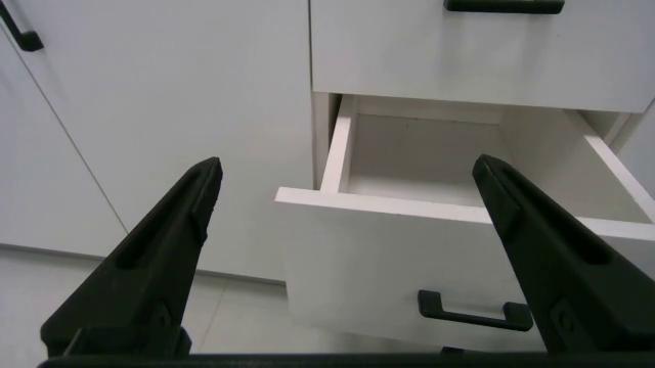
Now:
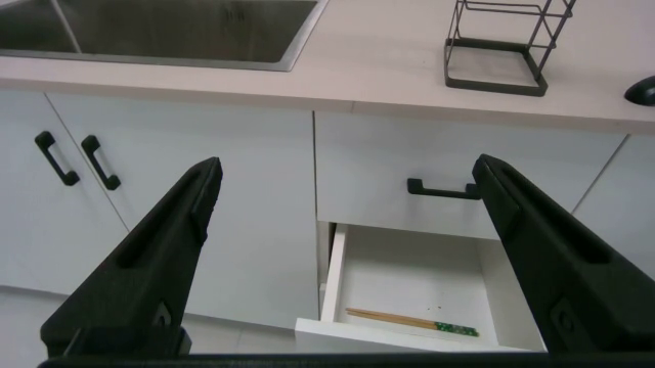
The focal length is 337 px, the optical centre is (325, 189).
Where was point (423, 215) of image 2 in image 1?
[463, 70]
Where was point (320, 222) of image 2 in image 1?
[318, 93]
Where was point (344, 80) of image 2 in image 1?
out of view
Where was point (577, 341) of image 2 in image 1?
on the gripper
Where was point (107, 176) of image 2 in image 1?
[22, 32]
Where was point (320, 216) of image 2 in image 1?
[317, 84]
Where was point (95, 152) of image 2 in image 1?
out of view
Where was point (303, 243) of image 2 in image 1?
[295, 137]
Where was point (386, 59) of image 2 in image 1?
out of view
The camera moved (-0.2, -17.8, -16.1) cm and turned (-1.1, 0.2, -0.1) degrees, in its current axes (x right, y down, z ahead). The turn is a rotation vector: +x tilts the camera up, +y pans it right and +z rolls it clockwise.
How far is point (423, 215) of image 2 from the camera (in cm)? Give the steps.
In image 1: (463, 70)
Lens distortion: small
With the camera's turn undone = (463, 70) rotated by (1.1, -0.2, 0.1) degrees = (463, 63)
Parallax in y = 63 - 215 = -152 px
Pixels from centre = 63 - 189 = -126 px
Depth = (focal length × move down - pixels from centre × move ahead) / parallax = (337 × (-17.8) - (-126) × (-16.1)) / (-152) = (-5998.6 - 2028.6) / (-152) = -8027.2 / (-152) = 52.8 cm
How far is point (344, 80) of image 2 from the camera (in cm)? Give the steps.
In image 1: out of view, so can't triangulate
Depth by eye ≈ 43.6 cm
